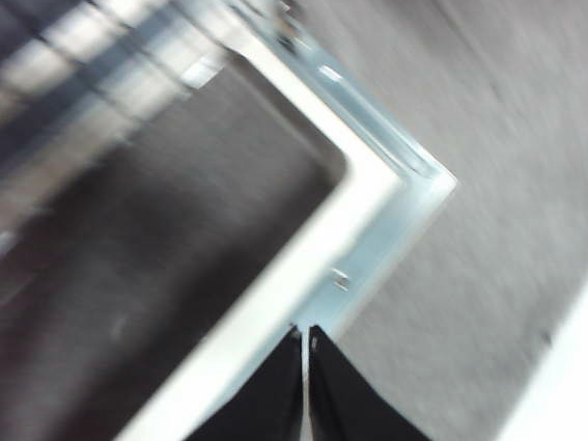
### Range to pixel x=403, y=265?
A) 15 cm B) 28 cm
B

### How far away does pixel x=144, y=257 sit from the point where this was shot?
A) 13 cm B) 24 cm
B

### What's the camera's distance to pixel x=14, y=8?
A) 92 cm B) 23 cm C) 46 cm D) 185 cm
B

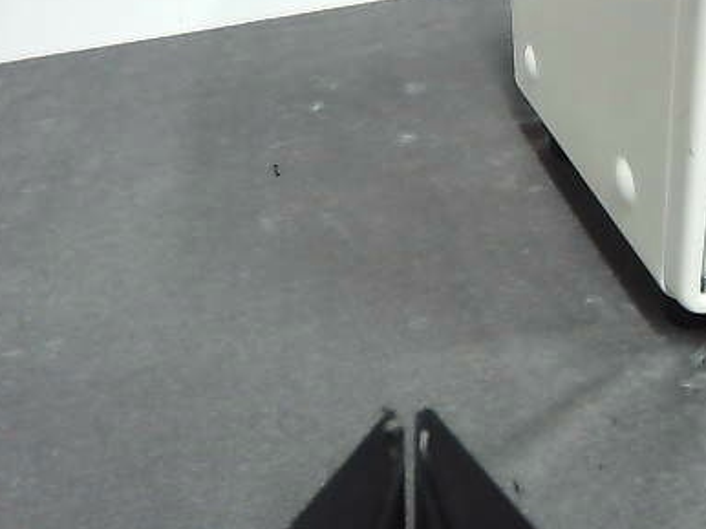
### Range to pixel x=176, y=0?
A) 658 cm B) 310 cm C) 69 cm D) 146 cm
C

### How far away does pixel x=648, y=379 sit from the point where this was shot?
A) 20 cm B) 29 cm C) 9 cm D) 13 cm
B

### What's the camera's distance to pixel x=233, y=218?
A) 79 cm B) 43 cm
B

